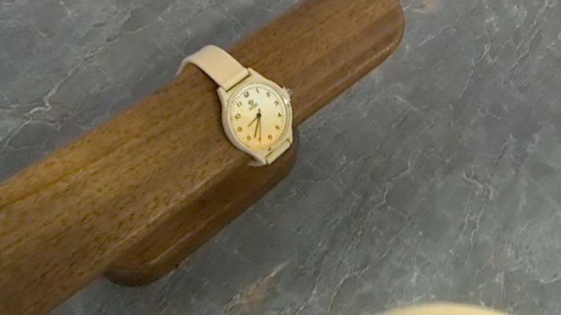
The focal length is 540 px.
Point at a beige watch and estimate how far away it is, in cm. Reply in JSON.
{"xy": [255, 102], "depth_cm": 24.2}
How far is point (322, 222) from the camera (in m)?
0.313
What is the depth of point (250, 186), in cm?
29.7
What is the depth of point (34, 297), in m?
0.198
